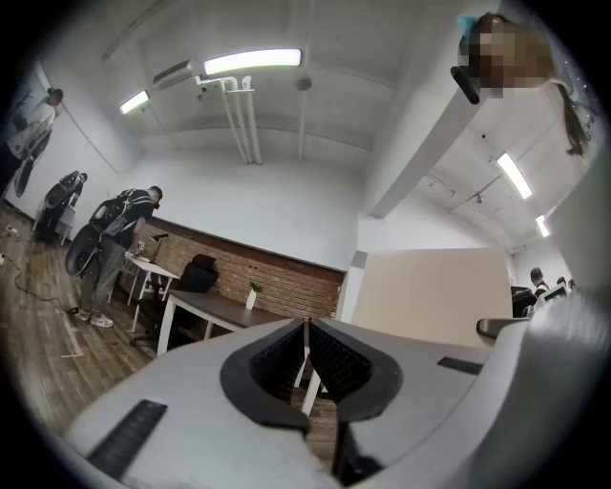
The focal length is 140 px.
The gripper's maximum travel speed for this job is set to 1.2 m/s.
Question: Let me check the distance from pixel <262, 240> to pixel <191, 134>. I need it in feet. Number only.
Answer: 9.2

Question: Compare the depth of the table located at <215, 308> and pixel <313, 194>; which is closer to the camera?
Answer: table located at <215, 308>

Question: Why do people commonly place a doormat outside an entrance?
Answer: A doormat allows people to wipe dirt and moisture from their shoes before going inside.

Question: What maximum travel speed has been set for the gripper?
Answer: The maximum travel speed has been set to 1.2 m/s.

Question: I'd like the distance from the camera to pixel <300, 313>. I need it in feet. Number only.
Answer: 5.2

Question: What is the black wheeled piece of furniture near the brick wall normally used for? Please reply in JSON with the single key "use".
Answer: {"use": "sitting on"}

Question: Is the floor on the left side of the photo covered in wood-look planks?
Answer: Yes, it is.

Question: The table located at <215, 308> is how far from pixel <227, 136> (feet)? Number only.
Answer: 9.1

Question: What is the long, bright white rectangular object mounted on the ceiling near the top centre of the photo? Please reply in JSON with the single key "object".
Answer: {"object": "ceiling light"}

